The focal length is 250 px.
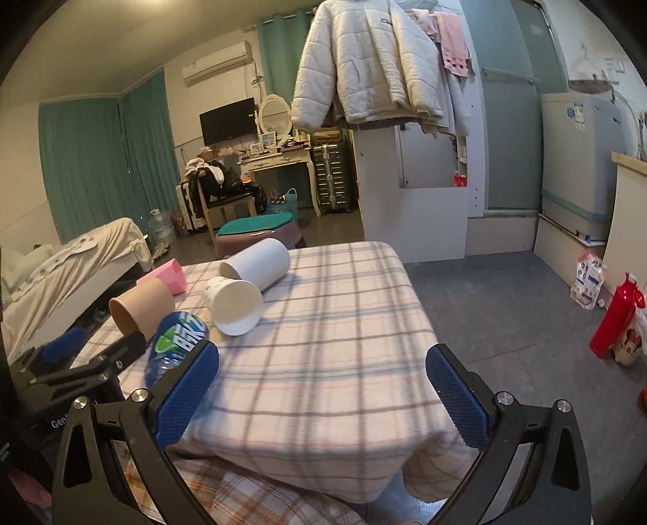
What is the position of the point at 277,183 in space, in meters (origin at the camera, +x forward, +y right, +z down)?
(2.540, -0.501, -0.949)

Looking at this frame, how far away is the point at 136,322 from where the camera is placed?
0.267 meters

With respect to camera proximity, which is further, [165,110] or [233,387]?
[165,110]

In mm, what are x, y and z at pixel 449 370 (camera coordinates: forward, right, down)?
(83, 49, 39)

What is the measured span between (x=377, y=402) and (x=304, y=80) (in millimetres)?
1079

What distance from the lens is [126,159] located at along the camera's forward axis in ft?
8.585

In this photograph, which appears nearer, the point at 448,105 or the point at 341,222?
the point at 448,105

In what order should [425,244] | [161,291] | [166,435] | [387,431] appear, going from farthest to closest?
[425,244] > [161,291] > [387,431] > [166,435]

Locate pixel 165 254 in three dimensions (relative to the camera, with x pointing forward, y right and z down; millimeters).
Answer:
(2311, -1720, -180)

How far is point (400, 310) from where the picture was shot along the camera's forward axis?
0.986ft

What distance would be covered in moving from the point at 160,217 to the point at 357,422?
3126 millimetres

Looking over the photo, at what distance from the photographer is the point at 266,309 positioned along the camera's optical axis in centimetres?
34.7

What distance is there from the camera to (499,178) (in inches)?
44.22

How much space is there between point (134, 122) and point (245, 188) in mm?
2762

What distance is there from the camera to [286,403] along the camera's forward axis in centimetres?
20.8

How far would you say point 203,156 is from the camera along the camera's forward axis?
2.316 metres

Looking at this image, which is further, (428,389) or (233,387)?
(233,387)

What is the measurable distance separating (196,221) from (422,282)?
259.1 cm

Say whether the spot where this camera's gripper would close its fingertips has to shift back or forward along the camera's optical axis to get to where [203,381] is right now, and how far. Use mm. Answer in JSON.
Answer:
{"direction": "back", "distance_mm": 40}

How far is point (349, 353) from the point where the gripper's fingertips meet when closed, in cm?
13.7

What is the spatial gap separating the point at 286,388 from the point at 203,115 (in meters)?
3.222

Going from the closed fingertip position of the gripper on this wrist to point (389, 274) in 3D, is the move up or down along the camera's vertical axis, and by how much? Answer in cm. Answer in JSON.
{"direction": "up", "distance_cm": 3.1}

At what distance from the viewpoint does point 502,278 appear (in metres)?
1.104

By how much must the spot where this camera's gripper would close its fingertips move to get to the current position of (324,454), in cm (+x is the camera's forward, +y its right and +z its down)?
(3.5, 0.0, 11.3)

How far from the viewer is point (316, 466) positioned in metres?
0.173

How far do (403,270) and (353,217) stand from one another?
200.2 cm

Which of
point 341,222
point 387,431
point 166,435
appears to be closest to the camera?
point 166,435
